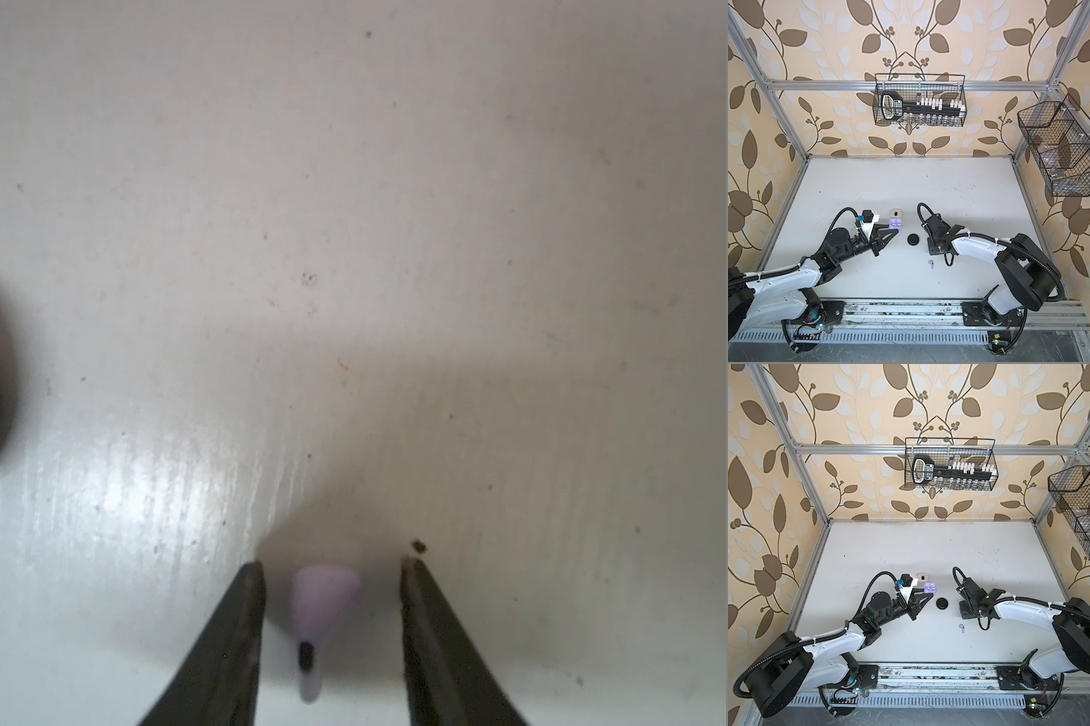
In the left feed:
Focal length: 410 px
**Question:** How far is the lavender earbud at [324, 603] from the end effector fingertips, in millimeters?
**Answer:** 6 mm.

